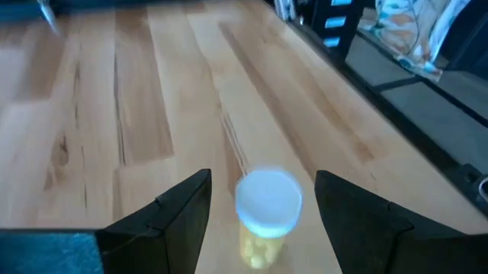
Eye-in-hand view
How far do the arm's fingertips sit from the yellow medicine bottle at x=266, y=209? Approximately 17 mm
